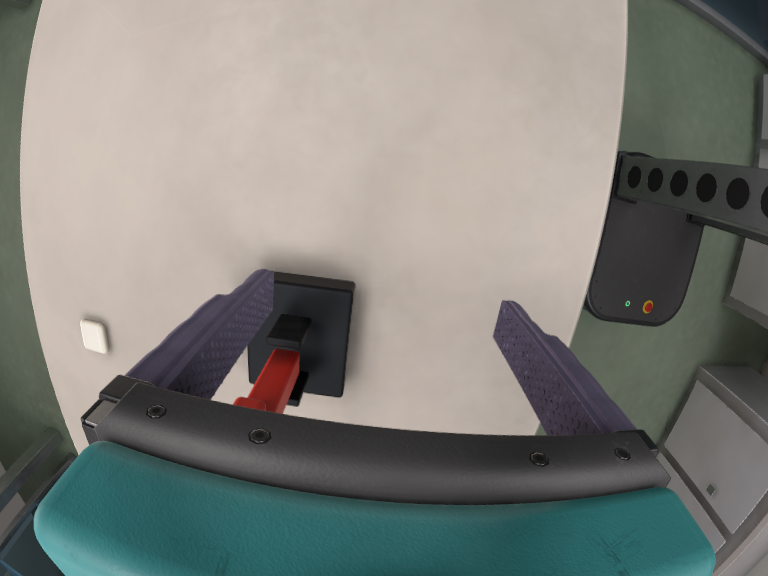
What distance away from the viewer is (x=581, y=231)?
408 millimetres

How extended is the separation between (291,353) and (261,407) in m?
0.118

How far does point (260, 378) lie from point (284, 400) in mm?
29

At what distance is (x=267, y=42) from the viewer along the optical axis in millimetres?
341

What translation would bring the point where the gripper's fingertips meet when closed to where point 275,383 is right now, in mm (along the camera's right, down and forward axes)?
(-96, 74, 101)

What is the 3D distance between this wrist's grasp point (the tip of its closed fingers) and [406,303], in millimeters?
233

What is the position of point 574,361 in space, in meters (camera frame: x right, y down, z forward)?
(0.080, 0.031, 0.140)

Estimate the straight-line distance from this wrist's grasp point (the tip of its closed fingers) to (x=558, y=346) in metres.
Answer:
0.096

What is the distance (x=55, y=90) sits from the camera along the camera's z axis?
1.113 ft

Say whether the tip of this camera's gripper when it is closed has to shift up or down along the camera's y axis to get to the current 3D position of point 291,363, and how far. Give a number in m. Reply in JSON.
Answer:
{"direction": "down", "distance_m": 0.063}

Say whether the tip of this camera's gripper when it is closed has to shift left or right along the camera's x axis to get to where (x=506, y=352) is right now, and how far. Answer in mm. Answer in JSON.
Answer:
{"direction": "right", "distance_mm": 62}

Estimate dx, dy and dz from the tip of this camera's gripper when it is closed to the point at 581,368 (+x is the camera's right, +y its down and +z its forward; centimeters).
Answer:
(7.8, 2.3, -7.4)

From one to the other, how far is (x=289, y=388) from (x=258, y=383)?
0.112 feet

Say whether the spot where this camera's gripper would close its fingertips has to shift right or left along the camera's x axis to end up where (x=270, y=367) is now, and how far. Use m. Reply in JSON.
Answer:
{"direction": "left", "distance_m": 0.107}

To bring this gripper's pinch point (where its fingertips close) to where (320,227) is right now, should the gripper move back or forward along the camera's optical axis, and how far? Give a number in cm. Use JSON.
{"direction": "forward", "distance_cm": 20.3}

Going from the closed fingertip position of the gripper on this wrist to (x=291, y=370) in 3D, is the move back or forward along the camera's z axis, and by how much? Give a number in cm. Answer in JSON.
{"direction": "forward", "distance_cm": 12.8}

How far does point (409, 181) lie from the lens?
394 millimetres

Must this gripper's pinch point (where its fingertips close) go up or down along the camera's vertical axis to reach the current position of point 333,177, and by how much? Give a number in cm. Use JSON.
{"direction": "up", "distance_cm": 13.0}

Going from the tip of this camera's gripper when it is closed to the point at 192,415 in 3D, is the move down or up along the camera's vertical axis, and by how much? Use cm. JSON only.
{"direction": "down", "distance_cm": 1.7}

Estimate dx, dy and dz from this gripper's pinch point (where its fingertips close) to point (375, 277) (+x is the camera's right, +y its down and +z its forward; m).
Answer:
(-0.011, -0.022, 0.221)
